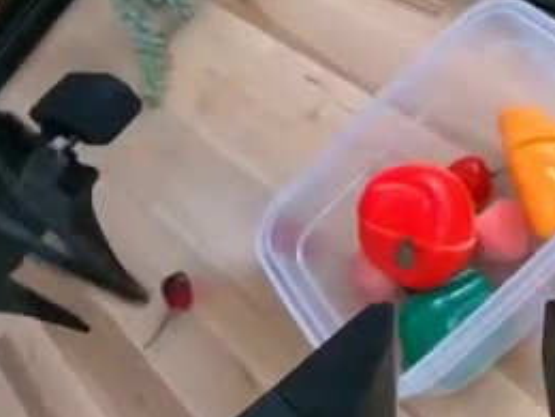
[request] Looking at this photo, is pixel [45, 323] farther from the camera than pixel [477, 400]?
A. Yes
B. No
[reply] A
[request] How far is pixel [67, 373] beyond pixel [551, 144] as seen from the camera?
A. 19 centimetres
B. 34 centimetres
[reply] A
[request] Is pixel [184, 52] nearer than 120 centimetres to the camera or not?
A. Yes
B. No
[reply] A
[request] Report the depth value at pixel [530, 37].
A. 46 centimetres
B. 31 centimetres
[reply] B
